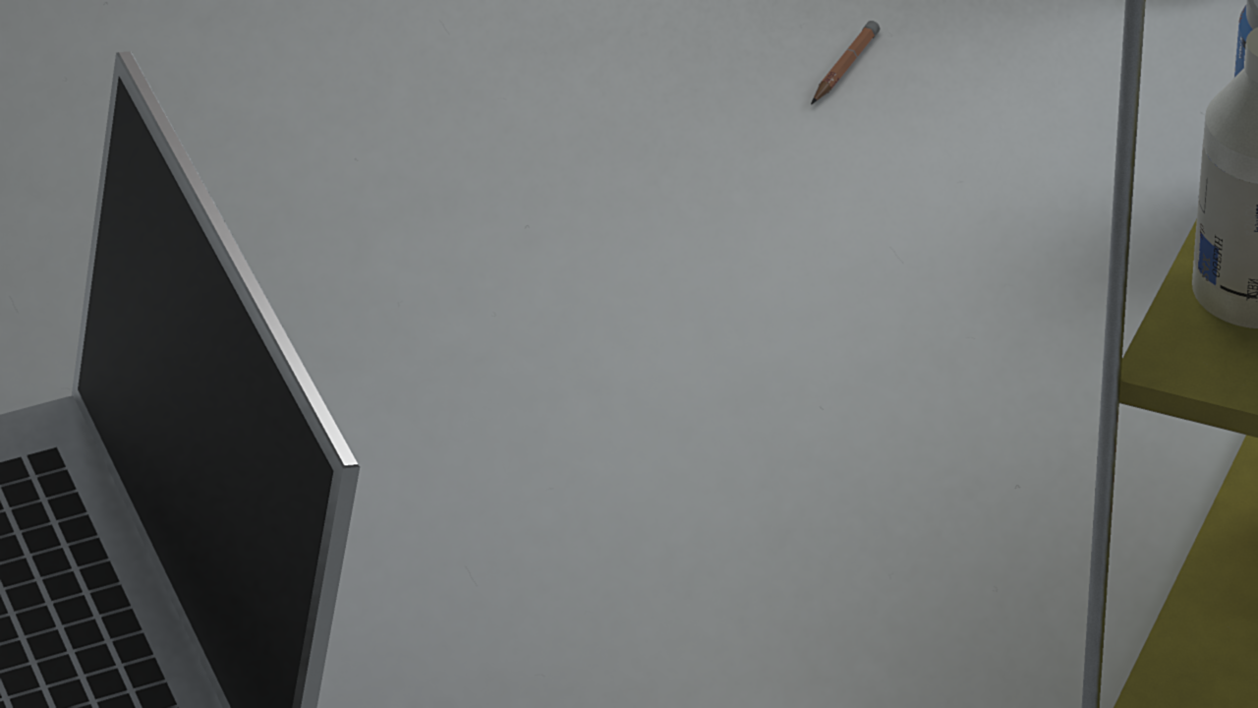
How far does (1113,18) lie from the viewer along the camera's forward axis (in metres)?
2.485

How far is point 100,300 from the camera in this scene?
2161 mm

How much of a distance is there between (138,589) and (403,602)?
0.131 m

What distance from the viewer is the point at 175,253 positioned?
2.044 meters

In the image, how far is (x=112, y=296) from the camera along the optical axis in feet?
7.027

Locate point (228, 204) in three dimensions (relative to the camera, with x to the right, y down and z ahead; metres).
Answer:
(-0.222, -0.083, 2.365)

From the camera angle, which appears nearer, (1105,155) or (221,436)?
(221,436)

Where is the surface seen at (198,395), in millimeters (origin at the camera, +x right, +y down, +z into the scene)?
(-206, 20, 2030)

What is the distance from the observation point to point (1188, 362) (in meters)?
1.855

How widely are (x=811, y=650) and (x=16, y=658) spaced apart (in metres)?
0.386

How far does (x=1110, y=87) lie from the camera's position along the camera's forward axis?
2.432 meters

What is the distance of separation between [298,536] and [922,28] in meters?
0.704

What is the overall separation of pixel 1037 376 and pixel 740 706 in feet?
0.961

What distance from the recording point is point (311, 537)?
1.901 m

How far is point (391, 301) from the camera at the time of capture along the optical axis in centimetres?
229.5

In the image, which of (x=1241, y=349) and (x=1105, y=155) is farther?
(x=1105, y=155)

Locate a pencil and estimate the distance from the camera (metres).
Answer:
(846, 59), 2.445 metres

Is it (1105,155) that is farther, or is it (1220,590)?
(1105,155)
